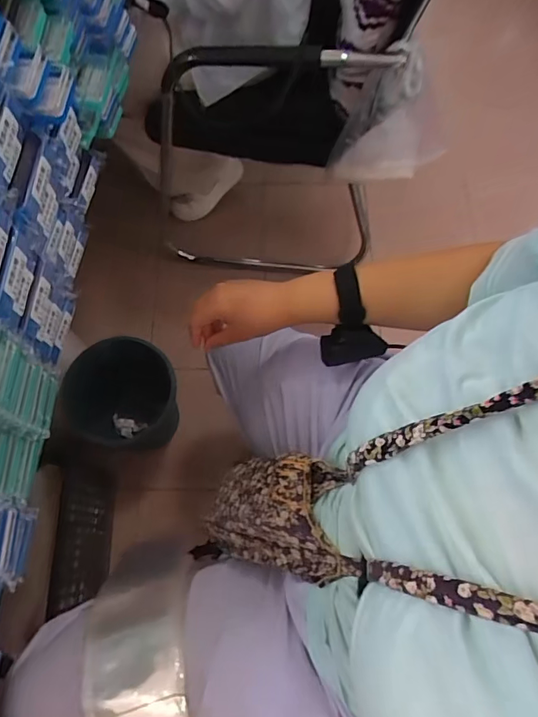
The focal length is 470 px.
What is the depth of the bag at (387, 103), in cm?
77.4
